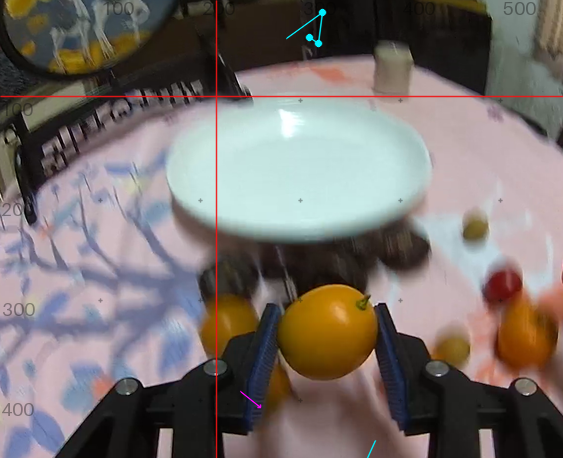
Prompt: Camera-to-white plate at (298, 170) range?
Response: about 11.9 inches

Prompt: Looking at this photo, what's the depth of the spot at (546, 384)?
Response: about 4.8 inches

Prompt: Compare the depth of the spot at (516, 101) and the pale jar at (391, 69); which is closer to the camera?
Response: the pale jar at (391, 69)

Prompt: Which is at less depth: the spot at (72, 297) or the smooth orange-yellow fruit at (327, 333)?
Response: the smooth orange-yellow fruit at (327, 333)

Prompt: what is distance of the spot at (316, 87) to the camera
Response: about 19.8 inches

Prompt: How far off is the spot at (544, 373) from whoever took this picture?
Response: about 5.0 inches

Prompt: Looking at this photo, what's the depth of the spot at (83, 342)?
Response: about 7.2 inches

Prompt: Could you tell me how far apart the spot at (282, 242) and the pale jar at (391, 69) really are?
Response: about 15.2 inches

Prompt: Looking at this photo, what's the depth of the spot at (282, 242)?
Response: about 8.2 inches

